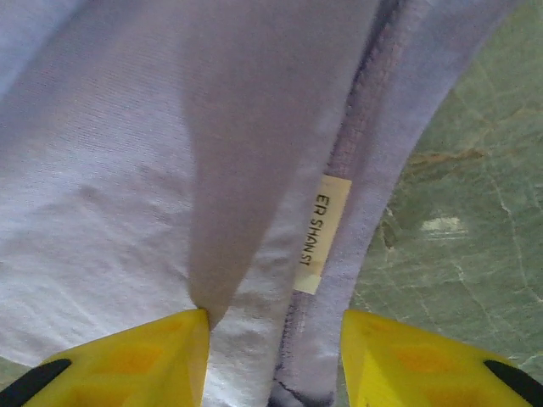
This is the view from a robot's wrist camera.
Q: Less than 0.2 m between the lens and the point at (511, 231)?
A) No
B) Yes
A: B) Yes
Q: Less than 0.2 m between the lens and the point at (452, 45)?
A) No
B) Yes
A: B) Yes
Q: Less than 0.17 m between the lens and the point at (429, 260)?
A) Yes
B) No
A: A) Yes
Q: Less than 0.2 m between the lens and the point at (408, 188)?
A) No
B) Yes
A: B) Yes
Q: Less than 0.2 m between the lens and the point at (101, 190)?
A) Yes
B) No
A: A) Yes
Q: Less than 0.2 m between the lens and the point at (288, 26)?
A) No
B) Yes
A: B) Yes
